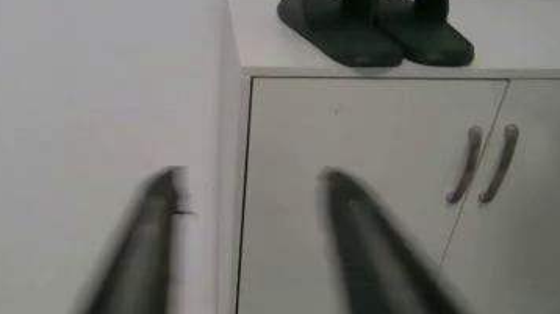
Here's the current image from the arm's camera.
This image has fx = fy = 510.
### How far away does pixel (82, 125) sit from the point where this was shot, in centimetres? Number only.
73.8

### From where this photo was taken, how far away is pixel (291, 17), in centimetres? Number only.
53.9

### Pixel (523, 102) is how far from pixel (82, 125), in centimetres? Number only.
57.0

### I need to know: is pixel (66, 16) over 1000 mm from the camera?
no

